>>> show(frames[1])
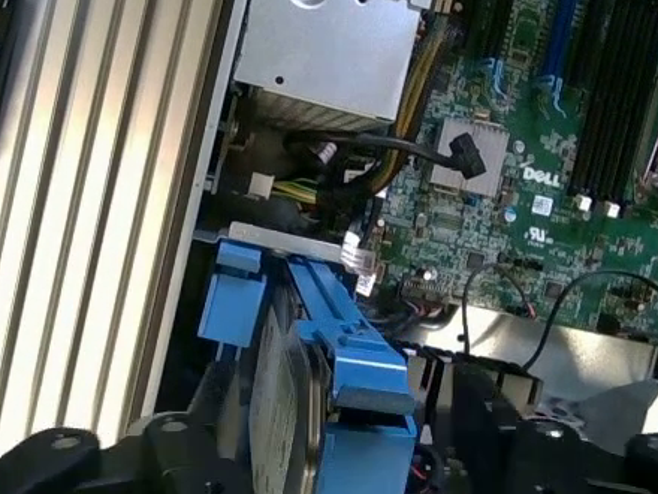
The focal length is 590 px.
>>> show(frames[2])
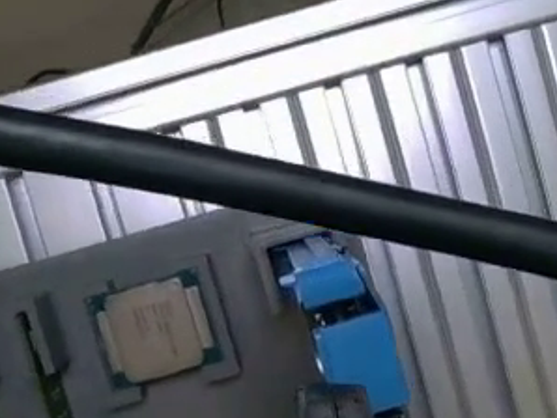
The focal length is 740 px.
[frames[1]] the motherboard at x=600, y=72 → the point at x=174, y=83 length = 27.8 cm
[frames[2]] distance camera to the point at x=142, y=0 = 117.5 cm
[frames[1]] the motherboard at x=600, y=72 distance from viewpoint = 38.8 cm
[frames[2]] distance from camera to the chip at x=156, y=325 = 33.2 cm
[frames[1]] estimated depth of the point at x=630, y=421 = 34.6 cm
